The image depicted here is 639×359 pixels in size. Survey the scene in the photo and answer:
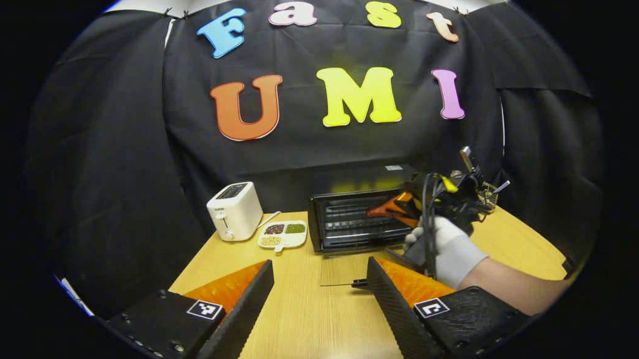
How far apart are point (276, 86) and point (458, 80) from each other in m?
0.850

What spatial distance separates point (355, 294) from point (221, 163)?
707 mm

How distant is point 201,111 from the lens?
0.658 m

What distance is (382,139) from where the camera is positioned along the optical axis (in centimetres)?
75.4

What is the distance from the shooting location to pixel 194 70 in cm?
59.8

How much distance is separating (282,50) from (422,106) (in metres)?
0.651

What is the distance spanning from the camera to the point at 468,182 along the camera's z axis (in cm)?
24.7

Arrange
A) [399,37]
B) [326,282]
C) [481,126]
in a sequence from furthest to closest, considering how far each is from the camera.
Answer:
[481,126] → [399,37] → [326,282]

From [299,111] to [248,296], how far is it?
2.410ft

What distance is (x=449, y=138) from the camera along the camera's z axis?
0.750m

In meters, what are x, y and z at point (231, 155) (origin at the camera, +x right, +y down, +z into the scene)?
(-0.353, -0.111, 0.735)

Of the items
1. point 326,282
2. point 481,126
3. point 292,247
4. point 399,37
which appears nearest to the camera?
point 326,282

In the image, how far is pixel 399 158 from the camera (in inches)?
30.48

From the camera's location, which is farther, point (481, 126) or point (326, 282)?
point (481, 126)

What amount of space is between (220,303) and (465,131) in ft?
3.507

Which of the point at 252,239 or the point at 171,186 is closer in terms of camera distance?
the point at 252,239

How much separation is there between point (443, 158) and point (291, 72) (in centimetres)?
78.8

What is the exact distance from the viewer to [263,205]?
796 millimetres

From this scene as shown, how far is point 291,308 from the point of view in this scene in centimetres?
31.1

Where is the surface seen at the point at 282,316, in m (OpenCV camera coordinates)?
(-0.072, 0.301, 0.290)

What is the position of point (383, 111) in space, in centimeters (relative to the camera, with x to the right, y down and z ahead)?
(25.9, -31.3, 73.2)

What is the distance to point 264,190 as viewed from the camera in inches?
30.67
